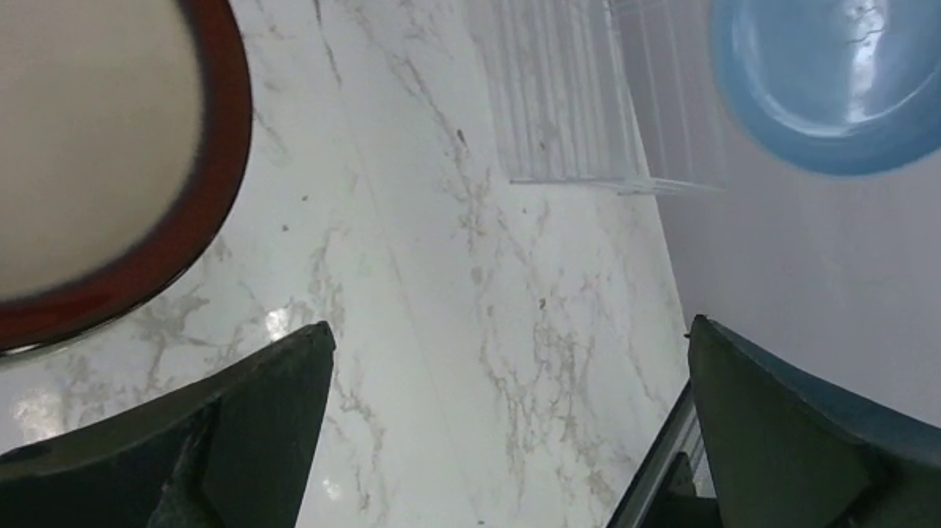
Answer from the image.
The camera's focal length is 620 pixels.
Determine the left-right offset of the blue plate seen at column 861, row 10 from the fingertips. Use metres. right: 0.214
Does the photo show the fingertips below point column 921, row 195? yes
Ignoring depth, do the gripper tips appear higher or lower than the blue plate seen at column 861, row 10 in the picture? lower
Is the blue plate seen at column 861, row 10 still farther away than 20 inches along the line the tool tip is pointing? no
